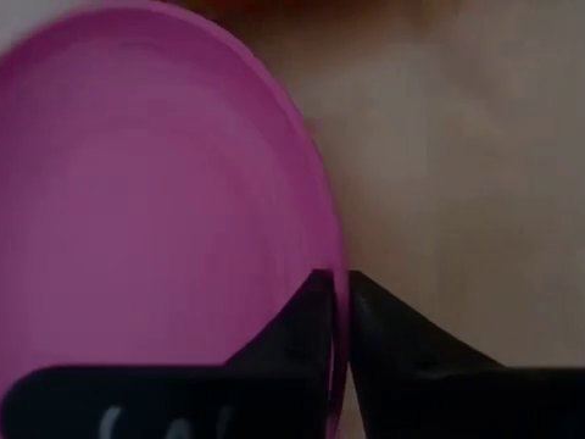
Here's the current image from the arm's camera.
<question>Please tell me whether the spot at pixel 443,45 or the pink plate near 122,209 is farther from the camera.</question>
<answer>the pink plate near 122,209</answer>
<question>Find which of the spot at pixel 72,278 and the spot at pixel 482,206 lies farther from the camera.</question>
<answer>the spot at pixel 72,278</answer>
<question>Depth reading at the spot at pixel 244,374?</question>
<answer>4 cm</answer>
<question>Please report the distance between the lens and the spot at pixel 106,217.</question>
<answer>16 cm</answer>
